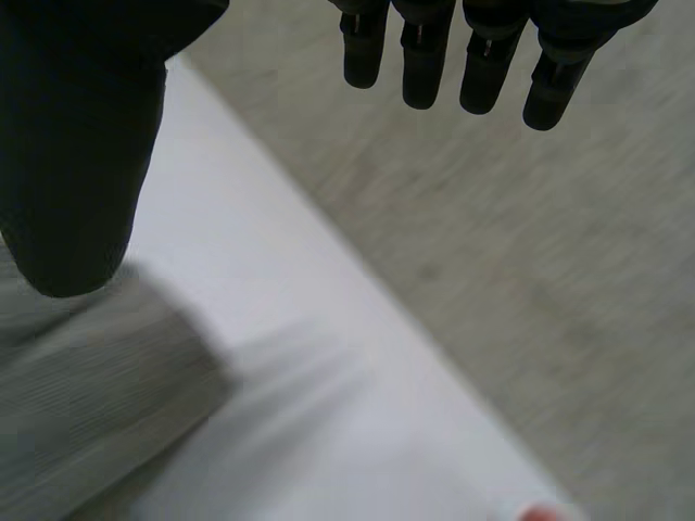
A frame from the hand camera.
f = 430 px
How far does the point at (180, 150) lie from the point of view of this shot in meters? Approx. 0.532 m.
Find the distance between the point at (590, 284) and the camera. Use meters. Approx. 0.519 m.
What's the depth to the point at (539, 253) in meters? Approx. 0.543 m.
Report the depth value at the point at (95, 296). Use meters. Approx. 0.291 m.
